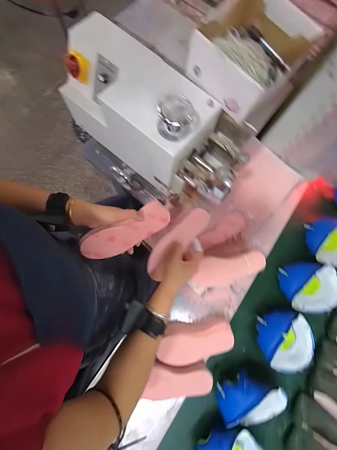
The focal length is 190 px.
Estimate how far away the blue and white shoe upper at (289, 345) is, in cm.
54.7
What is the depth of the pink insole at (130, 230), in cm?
44.6
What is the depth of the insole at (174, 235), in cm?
48.4
